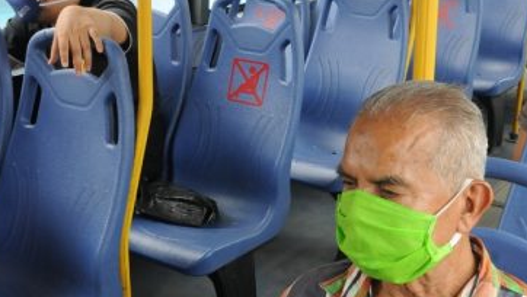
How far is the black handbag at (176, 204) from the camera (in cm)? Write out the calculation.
Opposite edges: (139, 195), (218, 216)
Physical size ~ 28.5 cm
Size in pixels = sqrt((218 - 139)**2 + (216 - 195)**2) = 82 px
Focal length ~ 850 px
Distance from the camera = focal length * physical size / size in pixels = 850 * 28.5 / 82 = 295.4 cm
